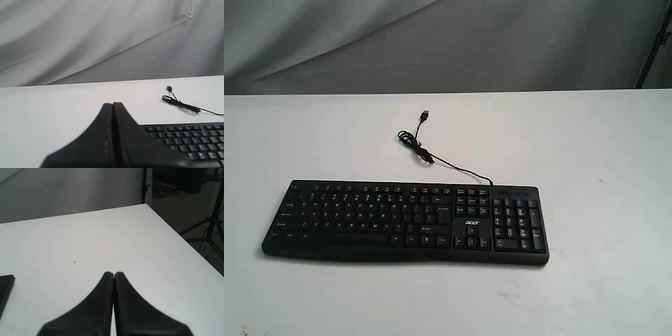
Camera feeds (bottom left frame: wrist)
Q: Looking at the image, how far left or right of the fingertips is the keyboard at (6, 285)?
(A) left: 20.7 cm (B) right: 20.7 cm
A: (A) left: 20.7 cm
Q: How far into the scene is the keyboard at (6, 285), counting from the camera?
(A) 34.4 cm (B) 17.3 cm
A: (A) 34.4 cm
